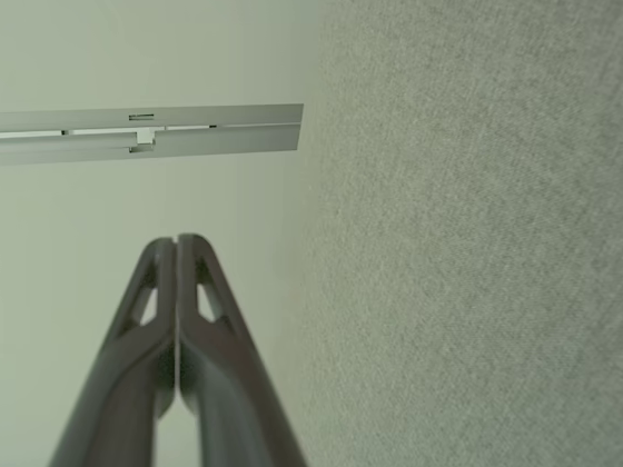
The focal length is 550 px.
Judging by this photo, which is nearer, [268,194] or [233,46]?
[233,46]

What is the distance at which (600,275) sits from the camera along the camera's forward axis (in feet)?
0.578

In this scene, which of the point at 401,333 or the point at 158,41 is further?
the point at 158,41

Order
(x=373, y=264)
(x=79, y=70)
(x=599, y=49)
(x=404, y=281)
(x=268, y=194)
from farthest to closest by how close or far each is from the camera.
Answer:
(x=268, y=194)
(x=79, y=70)
(x=373, y=264)
(x=404, y=281)
(x=599, y=49)

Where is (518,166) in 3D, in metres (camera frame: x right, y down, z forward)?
(0.065, -0.022, 0.201)

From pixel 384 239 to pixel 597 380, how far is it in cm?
12.4

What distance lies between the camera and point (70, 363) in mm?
961

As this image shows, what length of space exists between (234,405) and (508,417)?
171mm

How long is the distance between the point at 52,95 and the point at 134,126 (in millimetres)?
121

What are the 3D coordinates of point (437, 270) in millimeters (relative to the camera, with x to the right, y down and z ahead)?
(50, 15, 248)

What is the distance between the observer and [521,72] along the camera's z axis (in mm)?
197

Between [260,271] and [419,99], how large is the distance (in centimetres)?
72.3

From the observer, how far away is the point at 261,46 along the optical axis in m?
0.734

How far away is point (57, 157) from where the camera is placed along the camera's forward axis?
28.91 inches

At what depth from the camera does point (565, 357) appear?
0.625 feet

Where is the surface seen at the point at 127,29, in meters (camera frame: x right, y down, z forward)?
(-0.230, -0.264, 0.665)

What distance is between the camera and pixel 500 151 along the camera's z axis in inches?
8.23

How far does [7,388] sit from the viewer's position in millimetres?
958

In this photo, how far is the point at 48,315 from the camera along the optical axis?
0.887 metres

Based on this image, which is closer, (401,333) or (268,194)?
(401,333)

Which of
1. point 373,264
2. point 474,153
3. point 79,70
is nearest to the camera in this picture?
point 474,153

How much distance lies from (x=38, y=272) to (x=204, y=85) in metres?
0.416

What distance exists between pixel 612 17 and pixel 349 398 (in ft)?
0.814
